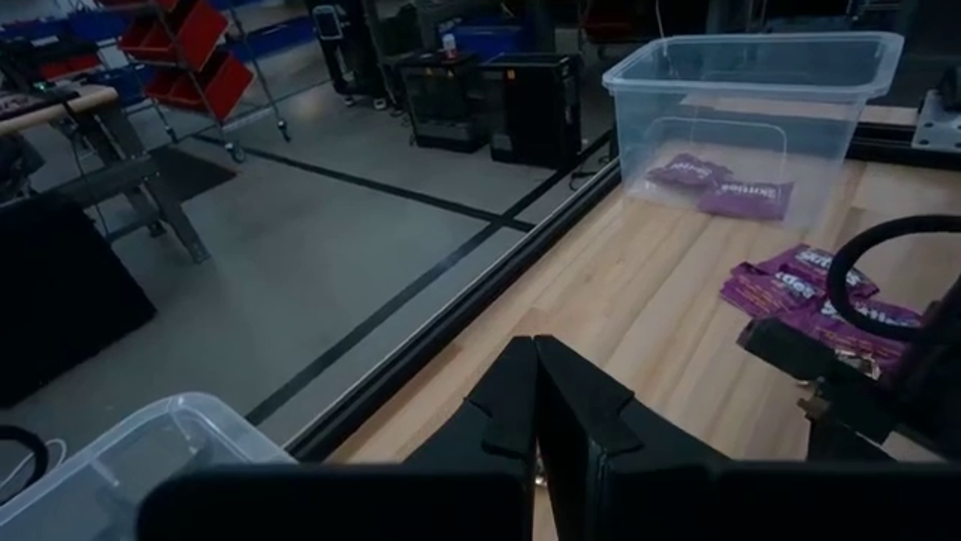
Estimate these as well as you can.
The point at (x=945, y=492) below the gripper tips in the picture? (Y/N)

Y

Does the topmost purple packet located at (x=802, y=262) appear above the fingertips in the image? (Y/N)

Y

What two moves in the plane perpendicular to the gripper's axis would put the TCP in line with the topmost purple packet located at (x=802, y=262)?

27.9 centimetres right and 8.4 centimetres down

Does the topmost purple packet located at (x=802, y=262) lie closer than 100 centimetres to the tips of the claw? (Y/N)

Y

